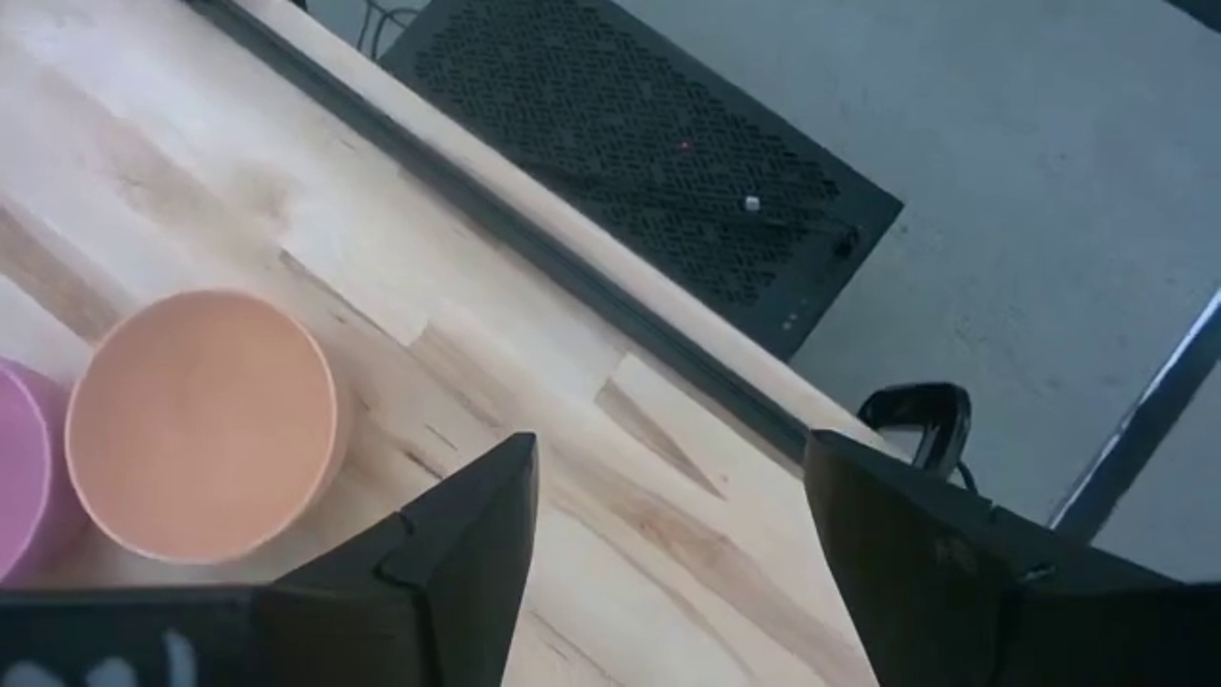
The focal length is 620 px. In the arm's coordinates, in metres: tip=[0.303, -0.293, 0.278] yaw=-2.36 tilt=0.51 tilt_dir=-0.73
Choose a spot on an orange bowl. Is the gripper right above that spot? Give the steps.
Orange bowl: at (205, 445)
Spot straight below the gripper: (644, 443)
Offset right in the picture ≈ -0.284 m
Offset up in the picture ≈ -0.004 m
Picture right, in the arm's axes = (cos(yaw), sin(yaw)) = (cos(-2.36), sin(-2.36)) = (-0.710, -0.704)
Picture up, in the arm's axes = (-sin(yaw), cos(yaw)) = (0.704, -0.710)
Move = offset right * picture right + offset up * picture up = -0.284 * (-0.710, -0.704) + (-0.004) * (0.704, -0.710) = (0.199, 0.203) m
Goal = tip + move = (0.303, -0.293) + (0.199, 0.203) = (0.502, -0.090) m
Distance to move = sqrt(0.199^2 + 0.203^2) = 0.284 m
Lined up (within 0.02 m)? 0.284 >= 0.02, so no
